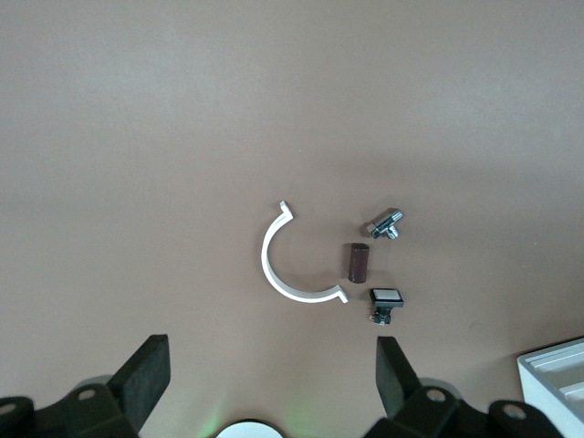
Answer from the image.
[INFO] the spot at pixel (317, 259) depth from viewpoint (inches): 23.4
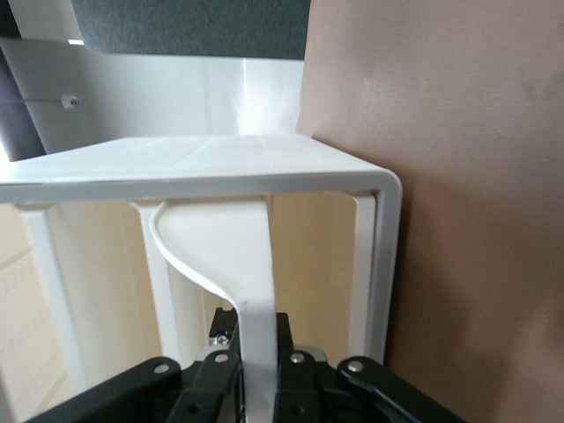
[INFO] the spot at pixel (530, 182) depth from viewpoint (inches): 4.9
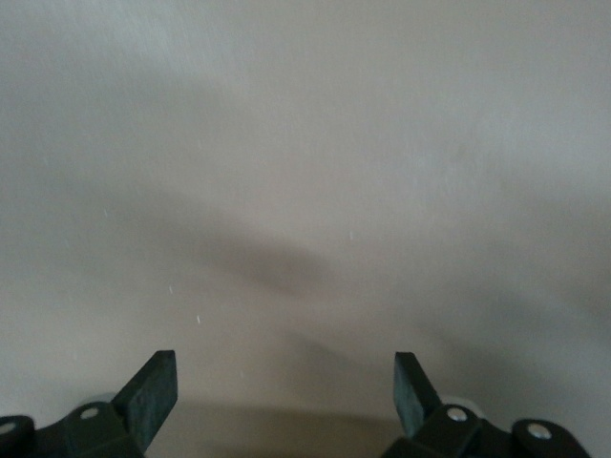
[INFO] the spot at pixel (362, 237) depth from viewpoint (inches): 8.8
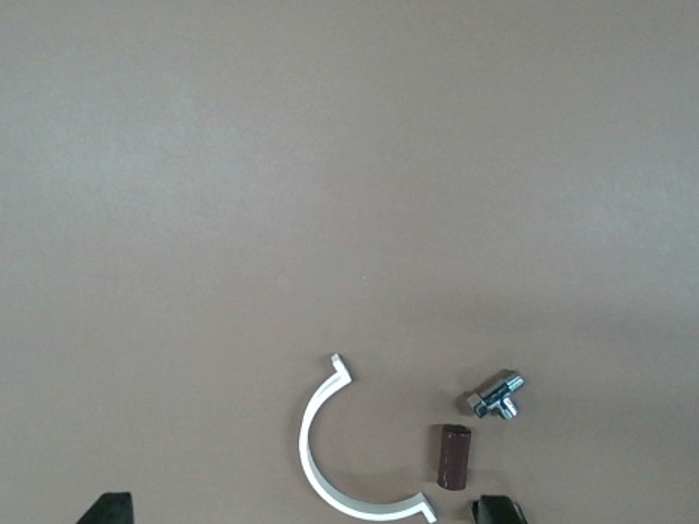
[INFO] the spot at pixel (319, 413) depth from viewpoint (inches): 23.4
